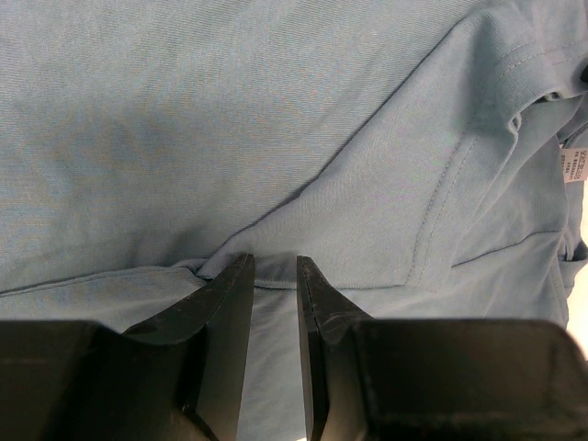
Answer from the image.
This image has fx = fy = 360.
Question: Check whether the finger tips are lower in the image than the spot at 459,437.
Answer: no

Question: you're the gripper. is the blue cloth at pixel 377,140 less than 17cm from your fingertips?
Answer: yes

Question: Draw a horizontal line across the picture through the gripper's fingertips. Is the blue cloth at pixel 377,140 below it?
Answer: no

